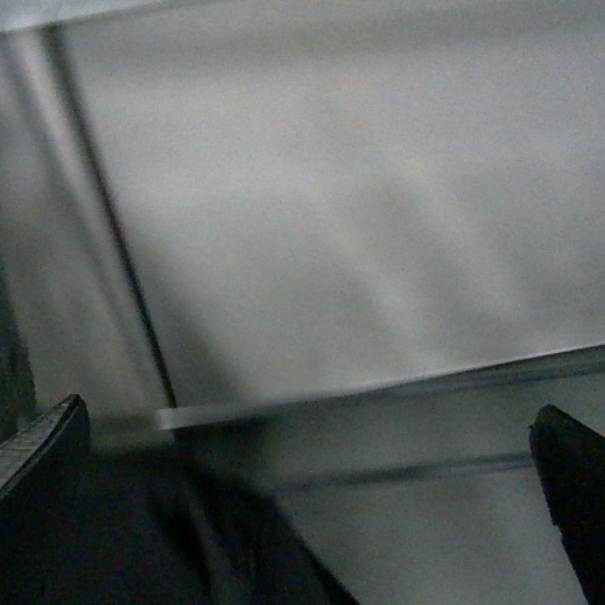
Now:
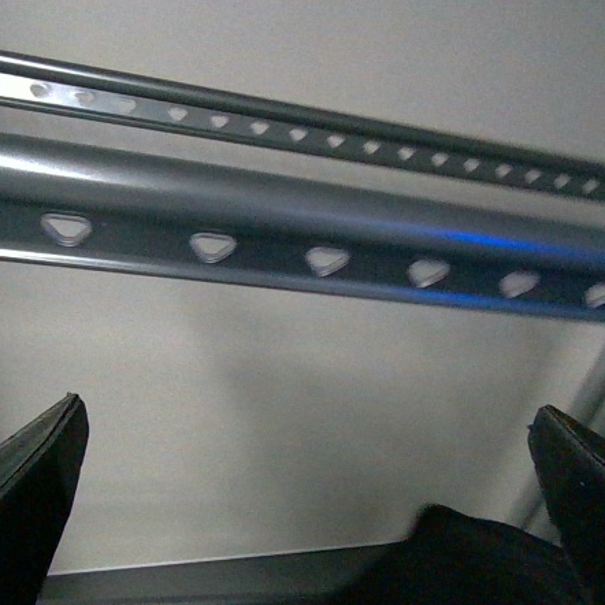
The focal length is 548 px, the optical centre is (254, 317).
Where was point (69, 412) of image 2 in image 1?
on the gripper
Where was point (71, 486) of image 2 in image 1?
on the gripper
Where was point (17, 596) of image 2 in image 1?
on the gripper
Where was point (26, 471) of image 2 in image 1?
on the gripper
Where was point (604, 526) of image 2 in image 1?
on the gripper
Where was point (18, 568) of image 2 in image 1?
on the gripper
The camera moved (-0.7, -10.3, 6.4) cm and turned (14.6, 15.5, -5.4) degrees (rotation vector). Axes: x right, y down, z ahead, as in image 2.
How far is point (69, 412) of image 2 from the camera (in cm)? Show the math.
Match in image 1: it moves with the camera, so can't triangulate
Depth by eye ≈ 9.5 cm
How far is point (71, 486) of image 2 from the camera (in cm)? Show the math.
Match in image 1: it moves with the camera, so can't triangulate
Depth by eye ≈ 9.4 cm
